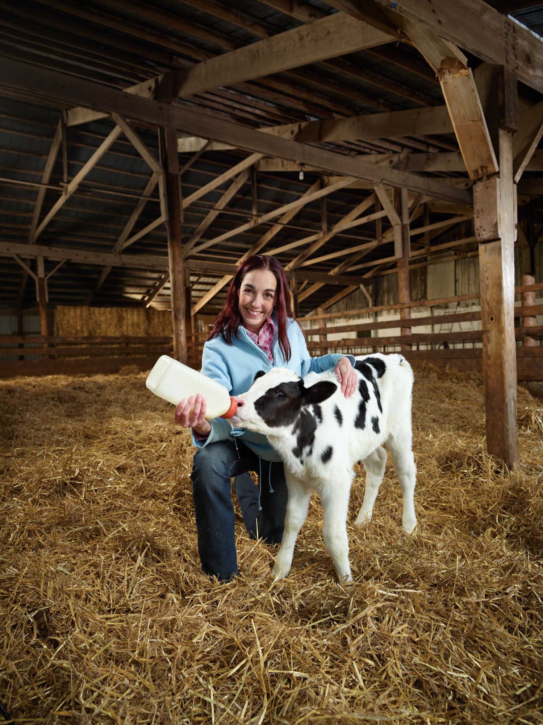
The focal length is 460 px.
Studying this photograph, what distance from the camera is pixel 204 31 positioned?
561 cm

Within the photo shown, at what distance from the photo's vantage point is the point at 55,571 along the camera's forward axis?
2.10 m

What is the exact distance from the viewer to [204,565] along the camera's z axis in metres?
2.16

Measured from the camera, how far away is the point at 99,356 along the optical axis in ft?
52.1

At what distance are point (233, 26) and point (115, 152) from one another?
19.6 ft

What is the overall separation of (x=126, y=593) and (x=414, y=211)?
34.4 ft

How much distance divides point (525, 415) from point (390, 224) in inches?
483

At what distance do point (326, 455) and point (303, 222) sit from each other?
45.4 ft

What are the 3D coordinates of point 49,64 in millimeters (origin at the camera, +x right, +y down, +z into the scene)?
(-3275, -4387, 6734)

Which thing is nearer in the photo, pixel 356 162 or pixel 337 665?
pixel 337 665

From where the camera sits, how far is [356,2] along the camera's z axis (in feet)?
8.02

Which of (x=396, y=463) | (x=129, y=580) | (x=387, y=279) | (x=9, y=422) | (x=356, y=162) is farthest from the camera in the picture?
(x=387, y=279)

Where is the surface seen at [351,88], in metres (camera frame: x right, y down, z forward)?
(1.22, -4.16, 6.95)

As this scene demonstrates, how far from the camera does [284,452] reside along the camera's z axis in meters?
2.08

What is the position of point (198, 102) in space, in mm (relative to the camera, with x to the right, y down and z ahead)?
(-1190, -4241, 7473)

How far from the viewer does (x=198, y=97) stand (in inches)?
288

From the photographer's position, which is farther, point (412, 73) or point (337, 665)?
point (412, 73)

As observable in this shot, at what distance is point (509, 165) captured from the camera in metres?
3.65

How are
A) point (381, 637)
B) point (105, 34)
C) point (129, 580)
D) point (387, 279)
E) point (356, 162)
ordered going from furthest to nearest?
point (387, 279)
point (356, 162)
point (105, 34)
point (129, 580)
point (381, 637)

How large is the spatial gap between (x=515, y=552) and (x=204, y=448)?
169 centimetres

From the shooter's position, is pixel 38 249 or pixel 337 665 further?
pixel 38 249

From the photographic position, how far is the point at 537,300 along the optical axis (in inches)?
593

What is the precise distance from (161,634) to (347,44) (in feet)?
17.8
